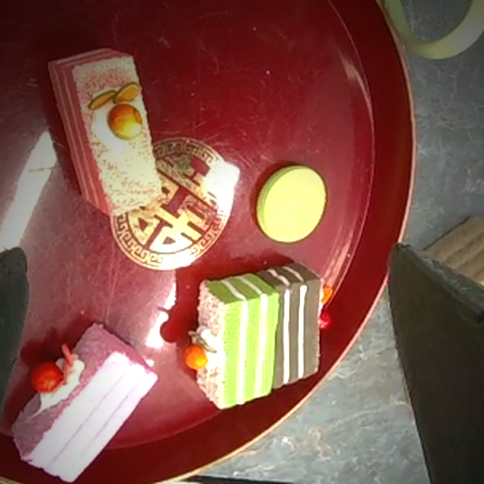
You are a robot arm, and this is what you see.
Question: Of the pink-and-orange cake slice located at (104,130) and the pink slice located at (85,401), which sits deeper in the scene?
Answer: The pink slice

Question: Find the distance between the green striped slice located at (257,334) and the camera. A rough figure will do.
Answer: 338 mm

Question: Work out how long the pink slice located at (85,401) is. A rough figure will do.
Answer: 68 mm

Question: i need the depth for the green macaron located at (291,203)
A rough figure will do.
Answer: 354 mm

